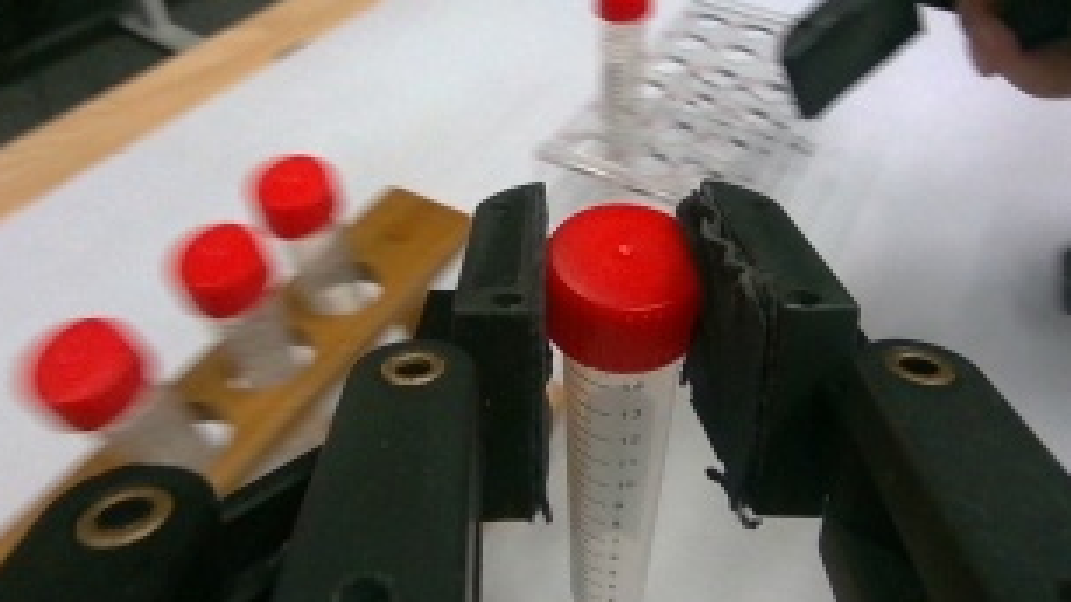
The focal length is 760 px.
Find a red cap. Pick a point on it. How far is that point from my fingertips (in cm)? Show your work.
Where the fingertips would meet: at (614, 275), depth ≈ 11.4 cm
Red cap: at (624, 281), depth ≈ 8.3 cm
Ahead = object depth - fingertip depth = 8.3 - 11.4 = -3.1 cm
Right of the fingertips ≈ -0.1 cm
Down from the fingertips ≈ -0.1 cm
Total distance = sqrt(ahead^2 + right^2 + down^2) = sqrt((-3.1)^2 + (-0.1)^2 + (-0.1)^2) = 3.1 cm
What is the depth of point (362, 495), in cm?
5.4
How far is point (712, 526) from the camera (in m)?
0.26
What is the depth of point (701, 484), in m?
0.27
